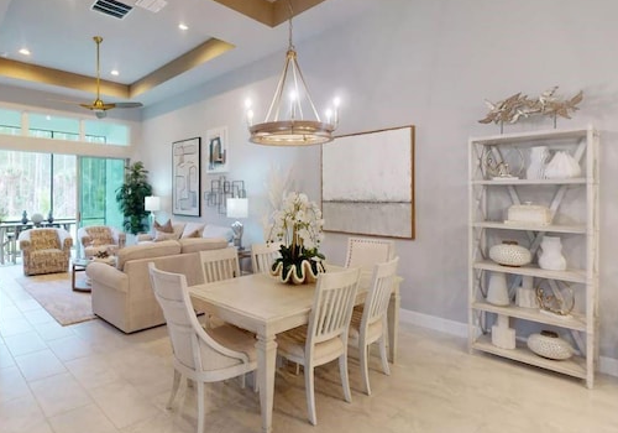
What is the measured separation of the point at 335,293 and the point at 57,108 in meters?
8.44

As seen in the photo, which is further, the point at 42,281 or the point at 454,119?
the point at 42,281

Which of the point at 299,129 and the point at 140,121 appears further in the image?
the point at 140,121

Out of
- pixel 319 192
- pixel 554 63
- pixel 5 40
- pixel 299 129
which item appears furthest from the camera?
pixel 5 40

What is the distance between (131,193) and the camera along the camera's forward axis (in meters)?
8.76

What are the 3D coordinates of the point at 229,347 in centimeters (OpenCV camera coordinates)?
(-51, 85, 239)

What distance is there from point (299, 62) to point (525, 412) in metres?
4.88

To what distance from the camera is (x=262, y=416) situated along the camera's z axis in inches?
85.1

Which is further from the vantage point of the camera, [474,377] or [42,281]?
[42,281]

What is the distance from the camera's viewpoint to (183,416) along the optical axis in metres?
2.41

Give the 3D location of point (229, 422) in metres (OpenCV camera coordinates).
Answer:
(-0.51, 1.32, 2.35)

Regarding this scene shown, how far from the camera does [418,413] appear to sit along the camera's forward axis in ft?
7.81

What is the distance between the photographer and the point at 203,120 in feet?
24.0

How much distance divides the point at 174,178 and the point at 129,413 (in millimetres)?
6329

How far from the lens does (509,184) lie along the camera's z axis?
3327mm

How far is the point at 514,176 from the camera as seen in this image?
130 inches

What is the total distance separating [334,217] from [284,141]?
2.14m

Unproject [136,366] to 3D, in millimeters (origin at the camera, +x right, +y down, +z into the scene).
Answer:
(-1459, 1280, 3154)

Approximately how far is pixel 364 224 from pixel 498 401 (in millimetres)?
2508

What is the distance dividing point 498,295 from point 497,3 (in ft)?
8.99

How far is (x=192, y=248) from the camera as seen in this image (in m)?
4.37

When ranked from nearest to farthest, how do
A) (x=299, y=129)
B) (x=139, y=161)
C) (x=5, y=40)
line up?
(x=299, y=129) < (x=5, y=40) < (x=139, y=161)

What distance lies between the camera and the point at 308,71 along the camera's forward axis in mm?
5265
